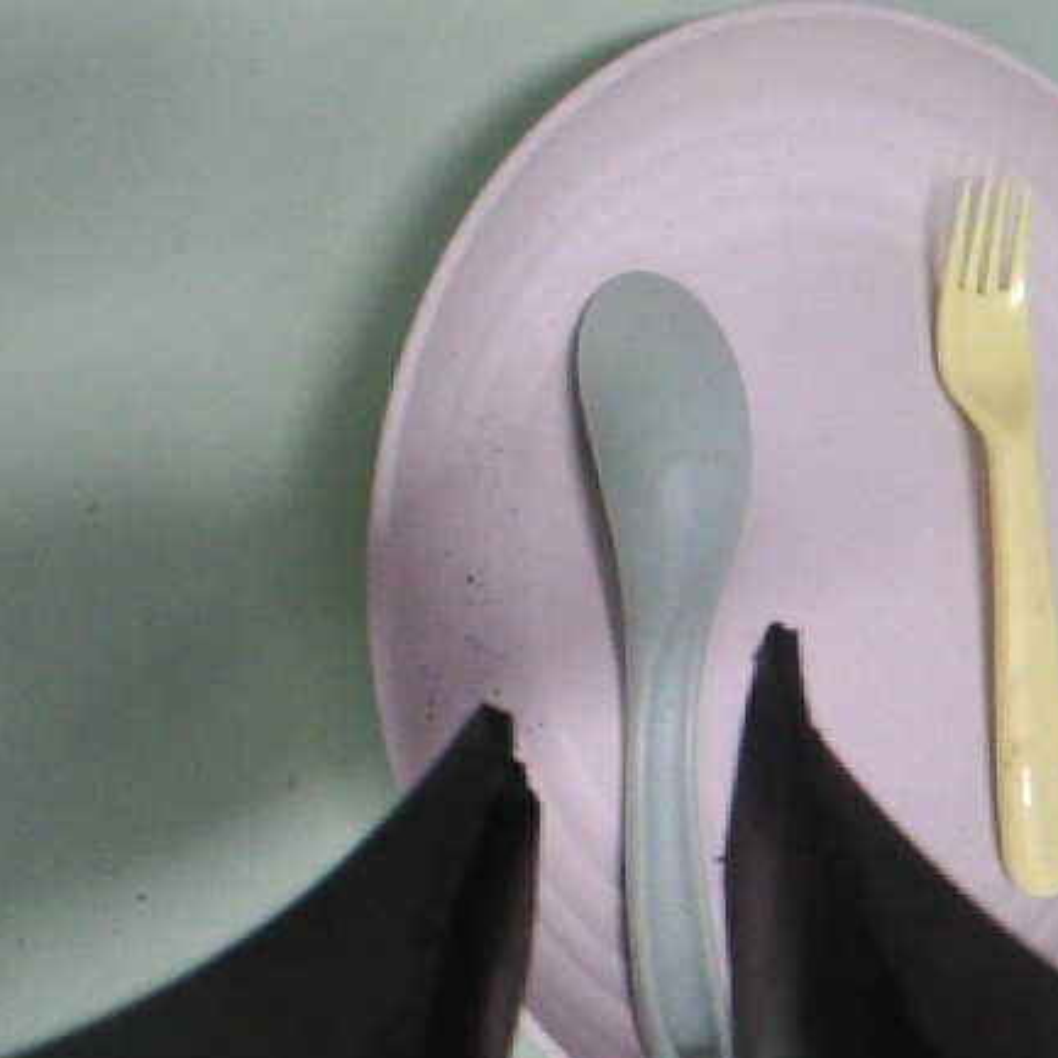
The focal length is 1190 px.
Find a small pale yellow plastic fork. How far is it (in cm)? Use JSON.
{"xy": [983, 304], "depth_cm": 27.7}
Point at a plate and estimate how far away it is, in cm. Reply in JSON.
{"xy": [770, 157], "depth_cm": 24.7}
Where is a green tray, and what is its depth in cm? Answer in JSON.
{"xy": [167, 218], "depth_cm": 19.5}
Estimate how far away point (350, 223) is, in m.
0.210
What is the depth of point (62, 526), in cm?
18.5
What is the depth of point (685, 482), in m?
0.222
